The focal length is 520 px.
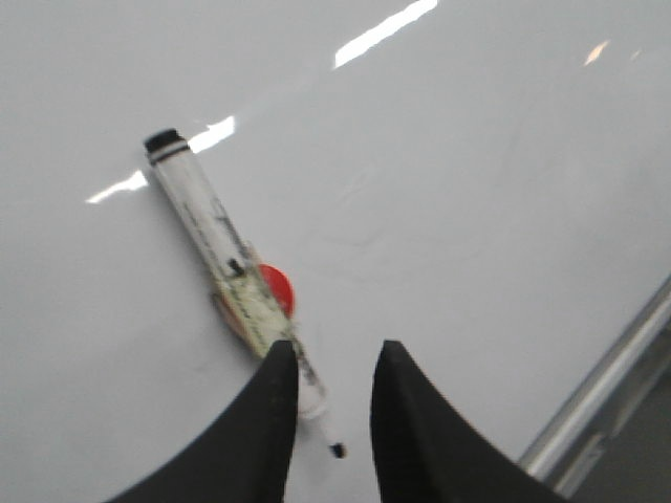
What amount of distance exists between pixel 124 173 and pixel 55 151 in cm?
2.2

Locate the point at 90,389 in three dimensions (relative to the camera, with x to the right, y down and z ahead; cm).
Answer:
(-8.7, 5.6, 18.5)

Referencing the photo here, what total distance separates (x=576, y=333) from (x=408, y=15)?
199mm

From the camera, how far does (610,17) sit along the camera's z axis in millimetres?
303

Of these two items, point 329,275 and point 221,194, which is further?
point 329,275

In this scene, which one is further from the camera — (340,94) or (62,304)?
(340,94)

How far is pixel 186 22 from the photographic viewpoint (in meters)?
0.193

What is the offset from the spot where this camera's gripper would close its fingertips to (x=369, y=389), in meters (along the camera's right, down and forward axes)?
(0.016, 0.040, 0.121)

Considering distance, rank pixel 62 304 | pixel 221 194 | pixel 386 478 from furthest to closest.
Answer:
pixel 221 194 > pixel 62 304 > pixel 386 478

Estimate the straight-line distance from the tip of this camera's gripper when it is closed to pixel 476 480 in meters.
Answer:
0.053

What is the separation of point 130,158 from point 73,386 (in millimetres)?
82

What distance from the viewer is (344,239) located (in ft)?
0.752

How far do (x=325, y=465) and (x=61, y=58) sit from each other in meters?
0.191

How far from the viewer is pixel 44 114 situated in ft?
0.570

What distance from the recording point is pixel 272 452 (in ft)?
0.291

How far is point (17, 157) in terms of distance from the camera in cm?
17.1

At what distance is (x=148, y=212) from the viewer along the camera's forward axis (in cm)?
19.1

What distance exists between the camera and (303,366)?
197 millimetres

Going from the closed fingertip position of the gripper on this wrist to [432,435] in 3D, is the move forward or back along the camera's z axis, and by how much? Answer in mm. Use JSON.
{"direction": "back", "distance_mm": 31}

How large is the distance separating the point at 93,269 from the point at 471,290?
17.5 cm

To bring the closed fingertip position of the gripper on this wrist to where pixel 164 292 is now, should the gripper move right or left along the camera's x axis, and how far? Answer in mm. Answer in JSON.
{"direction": "left", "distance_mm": 64}

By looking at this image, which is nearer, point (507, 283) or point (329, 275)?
point (329, 275)

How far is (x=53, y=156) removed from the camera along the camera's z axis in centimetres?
17.6

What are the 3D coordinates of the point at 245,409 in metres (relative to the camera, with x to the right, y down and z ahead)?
(-0.015, 0.030, 0.086)

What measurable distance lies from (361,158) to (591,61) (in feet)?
0.535

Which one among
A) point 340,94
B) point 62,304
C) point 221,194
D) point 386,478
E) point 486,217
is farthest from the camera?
point 486,217

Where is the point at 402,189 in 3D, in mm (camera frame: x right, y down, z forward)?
(31, -19, 242)
